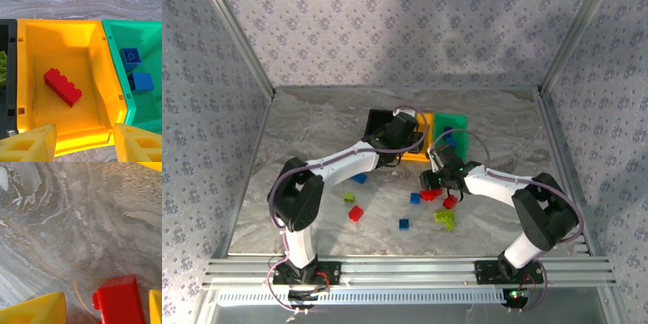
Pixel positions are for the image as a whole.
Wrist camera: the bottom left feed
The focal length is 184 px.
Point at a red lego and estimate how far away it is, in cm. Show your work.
Position in the image: (120, 310)
Edge pixels: (101, 316), (142, 307)
Apparent size = sqrt((142 - 101)^2 + (316 - 307)^2) = 42 px
Real size: about 2.2 cm
Distance = focal length * real size / apparent size = 184 * 2.2 / 42 = 9.6 cm
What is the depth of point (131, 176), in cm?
12.9
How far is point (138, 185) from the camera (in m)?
0.127
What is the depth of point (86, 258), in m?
0.131
